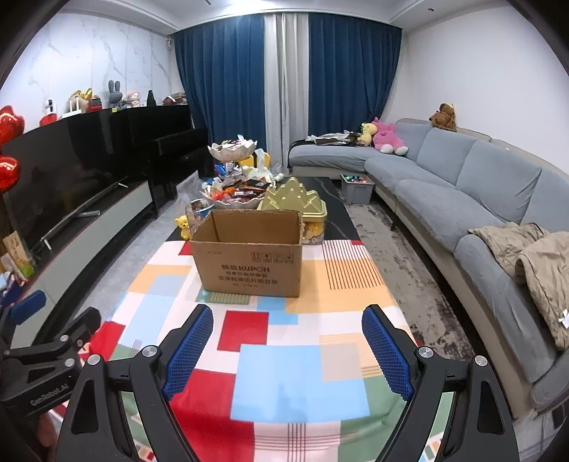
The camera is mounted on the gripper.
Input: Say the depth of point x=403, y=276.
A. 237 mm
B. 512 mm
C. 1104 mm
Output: C
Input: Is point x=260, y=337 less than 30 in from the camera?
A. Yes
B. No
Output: A
